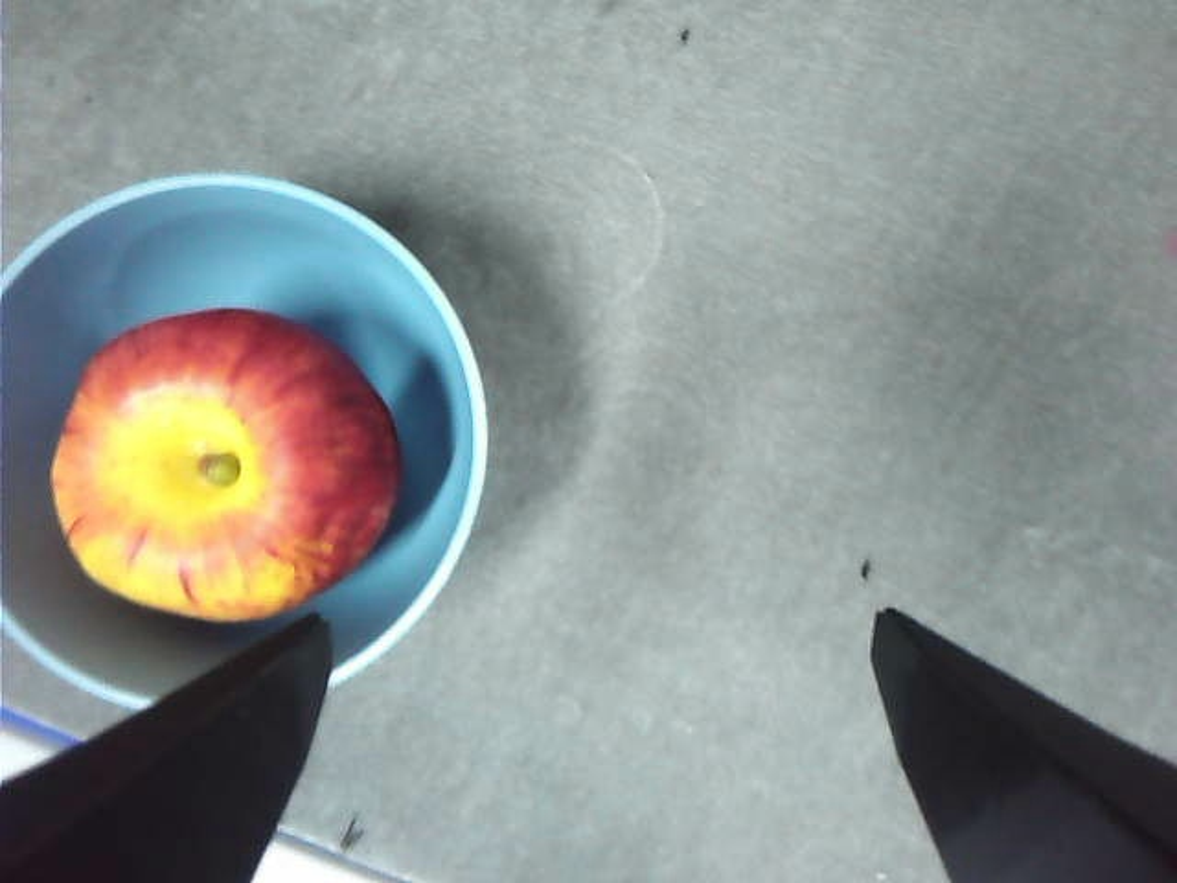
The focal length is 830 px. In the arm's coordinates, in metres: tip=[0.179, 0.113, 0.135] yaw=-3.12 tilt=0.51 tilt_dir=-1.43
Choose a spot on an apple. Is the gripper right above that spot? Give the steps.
Apple: pixel (227, 460)
Spot straight below the gripper: (629, 596)
Error right in the picture ≈ -0.083 m
Error up in the picture ≈ 0.030 m
Picture right, in the arm's axes = (cos(yaw), sin(yaw)) = (cos(-3.12), sin(-3.12)) = (-1.000, -0.022)
Picture up, in the arm's axes = (-sin(yaw), cos(yaw)) = (0.022, -1.000)
Move = error right × picture right + error up × picture up = -0.083 × (-1.000, -0.022) + 0.030 × (0.022, -1.000) = (0.084, -0.028) m
Goal = tip + move = (0.179, 0.113) + (0.084, -0.028) = (0.263, 0.085) m
Distance to move = √(0.084² + (-0.028)²) = 0.089 m
Lined up (within 0.02 m)? 0.089 ≥ 0.02, so no
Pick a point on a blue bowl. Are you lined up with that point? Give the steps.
Blue bowl: pixel (166, 247)
Spot straight below the gripper: (629, 596)
Error right in the picture ≈ -0.114 m
Error up in the picture ≈ 0.085 m
Picture right, in the arm's axes = (cos(yaw), sin(yaw)) = (cos(-3.12), sin(-3.12)) = (-1.000, -0.022)
Picture up, in the arm's axes = (-sin(yaw), cos(yaw)) = (0.022, -1.000)
Move = error right × picture right + error up × picture up = -0.114 × (-1.000, -0.022) + 0.085 × (0.022, -1.000) = (0.116, -0.082) m
Goal = tip + move = (0.179, 0.113) + (0.116, -0.082) = (0.295, 0.031) m
Distance to move = √(0.116² + (-0.082)²) = 0.142 m
Lined up (within 0.02 m)? 0.142 ≥ 0.02, so no
